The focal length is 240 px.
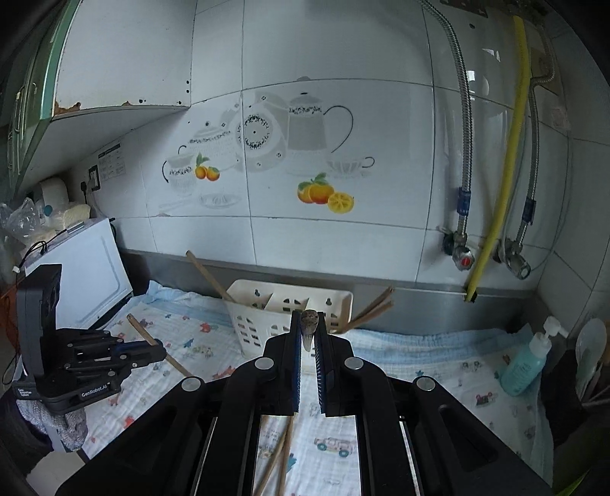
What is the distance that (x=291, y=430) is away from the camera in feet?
0.908

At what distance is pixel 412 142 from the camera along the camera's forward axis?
1.021 ft

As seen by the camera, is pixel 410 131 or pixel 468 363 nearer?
pixel 410 131

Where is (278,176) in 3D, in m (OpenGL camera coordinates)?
(-0.045, 0.147, -0.398)

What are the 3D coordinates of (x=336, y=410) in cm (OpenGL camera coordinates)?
(1.0, -4.8, -6.3)

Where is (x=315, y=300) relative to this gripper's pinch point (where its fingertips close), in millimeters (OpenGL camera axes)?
(17, -28, -242)

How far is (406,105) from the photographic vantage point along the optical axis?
285mm

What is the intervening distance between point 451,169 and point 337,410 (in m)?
0.391

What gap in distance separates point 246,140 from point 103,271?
52.3 centimetres

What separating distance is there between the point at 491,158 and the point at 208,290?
66.2 centimetres

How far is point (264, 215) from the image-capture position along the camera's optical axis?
1.445ft

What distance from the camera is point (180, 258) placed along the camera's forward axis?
541 mm

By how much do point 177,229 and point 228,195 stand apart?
0.611 ft

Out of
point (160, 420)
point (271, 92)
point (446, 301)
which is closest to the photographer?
point (160, 420)

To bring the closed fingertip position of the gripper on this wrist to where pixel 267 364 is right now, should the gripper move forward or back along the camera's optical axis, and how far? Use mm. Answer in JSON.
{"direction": "back", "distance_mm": 56}

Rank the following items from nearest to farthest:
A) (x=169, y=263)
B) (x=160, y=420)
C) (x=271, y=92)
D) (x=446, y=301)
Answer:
(x=160, y=420) < (x=271, y=92) < (x=446, y=301) < (x=169, y=263)

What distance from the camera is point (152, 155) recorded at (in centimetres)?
43.8

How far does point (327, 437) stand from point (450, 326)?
1.073 ft

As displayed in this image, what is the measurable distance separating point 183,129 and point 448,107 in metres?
0.504

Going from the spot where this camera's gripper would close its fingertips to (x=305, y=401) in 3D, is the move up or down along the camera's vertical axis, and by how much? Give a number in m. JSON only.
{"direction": "down", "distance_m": 0.189}

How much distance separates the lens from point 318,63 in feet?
0.934

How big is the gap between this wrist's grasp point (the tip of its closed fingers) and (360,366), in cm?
6.0

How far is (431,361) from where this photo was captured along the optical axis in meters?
0.369

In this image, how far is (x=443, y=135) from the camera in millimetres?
288

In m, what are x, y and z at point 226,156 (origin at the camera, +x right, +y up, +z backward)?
(-0.149, 0.198, -0.402)

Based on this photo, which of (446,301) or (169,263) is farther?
(169,263)

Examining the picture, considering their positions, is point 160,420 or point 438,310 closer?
point 160,420
